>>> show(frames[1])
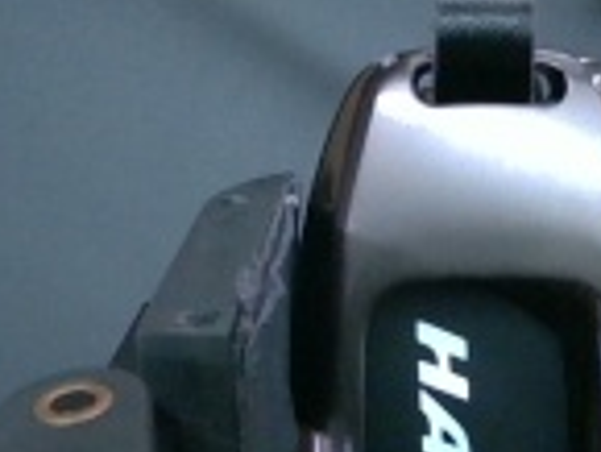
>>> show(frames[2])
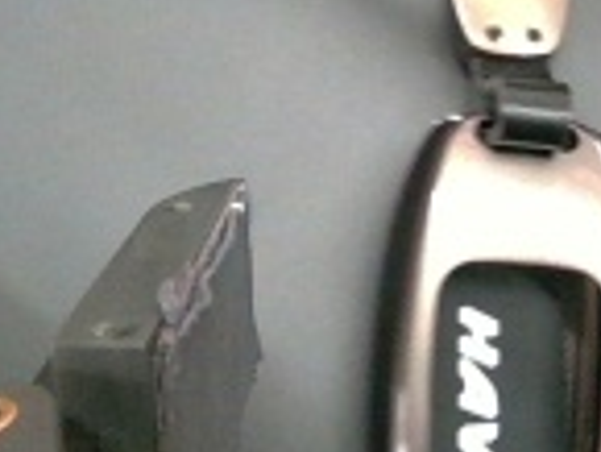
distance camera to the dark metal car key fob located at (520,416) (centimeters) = 12.5
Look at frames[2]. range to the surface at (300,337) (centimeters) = 14.9
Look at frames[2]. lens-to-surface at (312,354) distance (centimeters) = 14.9
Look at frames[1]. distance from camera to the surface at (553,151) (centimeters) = 8.8
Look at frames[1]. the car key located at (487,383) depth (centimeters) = 8.2
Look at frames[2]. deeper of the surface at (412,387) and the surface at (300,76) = surface at (300,76)
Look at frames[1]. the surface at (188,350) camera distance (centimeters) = 7.1
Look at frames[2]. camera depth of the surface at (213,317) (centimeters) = 8.7
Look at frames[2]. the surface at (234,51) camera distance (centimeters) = 15.9
